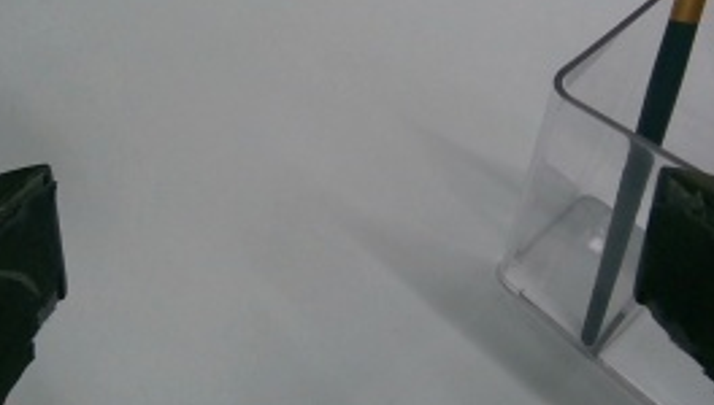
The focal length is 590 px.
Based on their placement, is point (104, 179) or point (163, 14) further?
point (163, 14)

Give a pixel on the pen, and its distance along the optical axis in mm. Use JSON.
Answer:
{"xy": [666, 90], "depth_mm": 173}

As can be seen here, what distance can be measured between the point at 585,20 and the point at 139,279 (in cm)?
25.9

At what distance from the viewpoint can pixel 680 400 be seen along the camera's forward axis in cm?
20.6

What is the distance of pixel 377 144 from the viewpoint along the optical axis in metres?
0.274

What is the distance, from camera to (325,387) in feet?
0.698

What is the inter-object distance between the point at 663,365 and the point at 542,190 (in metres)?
0.080

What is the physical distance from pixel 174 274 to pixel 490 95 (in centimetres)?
16.9

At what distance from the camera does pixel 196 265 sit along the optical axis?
240 mm

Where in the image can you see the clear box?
[628,241]

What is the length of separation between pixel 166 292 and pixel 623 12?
271 millimetres

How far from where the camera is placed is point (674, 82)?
17.2 cm

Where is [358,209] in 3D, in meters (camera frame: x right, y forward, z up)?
(0.000, 0.255, -0.003)

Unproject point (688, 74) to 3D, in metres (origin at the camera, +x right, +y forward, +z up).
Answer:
(0.101, 0.190, 0.040)

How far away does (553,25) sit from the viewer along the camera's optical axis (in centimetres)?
31.6

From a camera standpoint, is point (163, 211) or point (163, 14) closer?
point (163, 211)

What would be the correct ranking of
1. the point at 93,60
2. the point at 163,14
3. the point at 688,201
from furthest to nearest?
the point at 163,14 → the point at 93,60 → the point at 688,201

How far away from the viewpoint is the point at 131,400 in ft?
0.690

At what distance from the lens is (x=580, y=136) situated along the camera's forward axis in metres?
0.151
